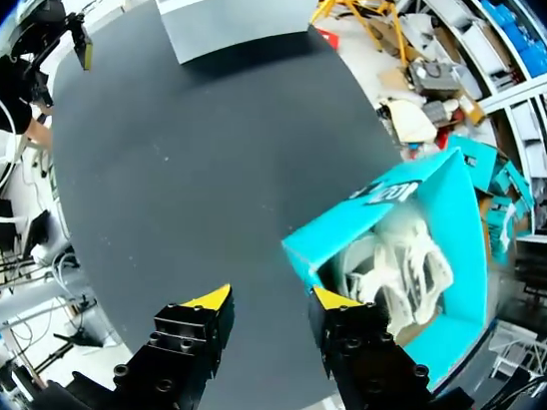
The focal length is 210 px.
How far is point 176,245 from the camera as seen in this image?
1.011 ft

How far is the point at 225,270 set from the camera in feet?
1.035

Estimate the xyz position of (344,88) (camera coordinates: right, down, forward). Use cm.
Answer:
(14.2, -23.5, 36.1)

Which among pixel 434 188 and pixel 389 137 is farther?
pixel 389 137

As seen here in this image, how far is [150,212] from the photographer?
0.305 metres

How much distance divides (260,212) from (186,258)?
0.139 metres

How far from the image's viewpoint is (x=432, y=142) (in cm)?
103.5

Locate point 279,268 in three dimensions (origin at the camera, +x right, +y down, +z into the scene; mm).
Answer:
(10, 101, 326)

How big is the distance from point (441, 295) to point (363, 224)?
387 mm

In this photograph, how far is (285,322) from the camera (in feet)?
1.055

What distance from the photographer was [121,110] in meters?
0.304

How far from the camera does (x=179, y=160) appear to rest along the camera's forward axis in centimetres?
31.6

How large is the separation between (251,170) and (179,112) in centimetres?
16.9

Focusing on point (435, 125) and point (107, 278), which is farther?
point (435, 125)

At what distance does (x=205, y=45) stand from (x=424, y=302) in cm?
62.4

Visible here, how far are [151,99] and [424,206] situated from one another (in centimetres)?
55.2

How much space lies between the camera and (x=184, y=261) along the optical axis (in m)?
0.308

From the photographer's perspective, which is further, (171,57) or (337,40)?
(337,40)

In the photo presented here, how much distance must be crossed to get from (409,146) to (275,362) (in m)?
1.326

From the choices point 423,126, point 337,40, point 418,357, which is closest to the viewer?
point 418,357

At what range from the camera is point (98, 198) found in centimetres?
29.2

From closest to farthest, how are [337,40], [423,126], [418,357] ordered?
[418,357]
[423,126]
[337,40]

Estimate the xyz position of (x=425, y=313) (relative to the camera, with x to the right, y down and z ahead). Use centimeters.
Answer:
(28.9, 20.1, 28.3)
